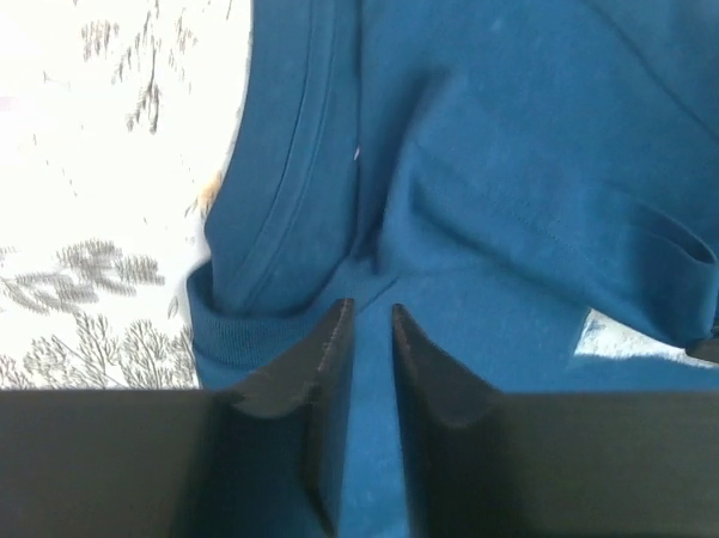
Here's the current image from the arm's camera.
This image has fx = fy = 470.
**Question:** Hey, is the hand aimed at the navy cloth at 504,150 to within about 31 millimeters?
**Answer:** No

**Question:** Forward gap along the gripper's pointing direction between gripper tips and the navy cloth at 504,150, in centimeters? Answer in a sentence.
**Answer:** Projected onto the approach axis, the distance from the fingertips to the navy cloth at 504,150 comes to 7 centimeters.

